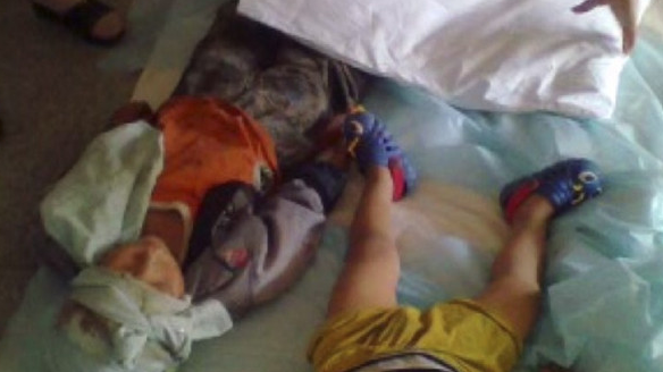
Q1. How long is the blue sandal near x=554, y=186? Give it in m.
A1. 0.16 meters

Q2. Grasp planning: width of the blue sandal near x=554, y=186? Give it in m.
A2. 0.08 meters

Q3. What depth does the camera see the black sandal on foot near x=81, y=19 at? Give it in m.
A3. 3.25 meters

